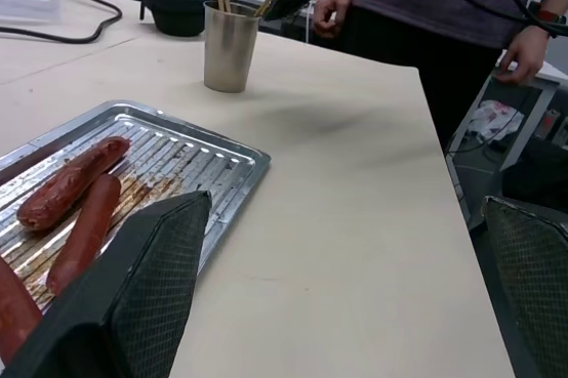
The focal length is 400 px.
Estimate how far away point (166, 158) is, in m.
0.31
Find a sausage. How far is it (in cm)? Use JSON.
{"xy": [45, 207], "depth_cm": 22.3}
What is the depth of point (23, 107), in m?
0.33
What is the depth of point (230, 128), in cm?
39.2
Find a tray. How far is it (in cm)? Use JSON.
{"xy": [174, 158], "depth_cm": 31.3}
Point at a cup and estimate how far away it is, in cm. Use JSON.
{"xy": [232, 32], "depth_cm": 41.8}
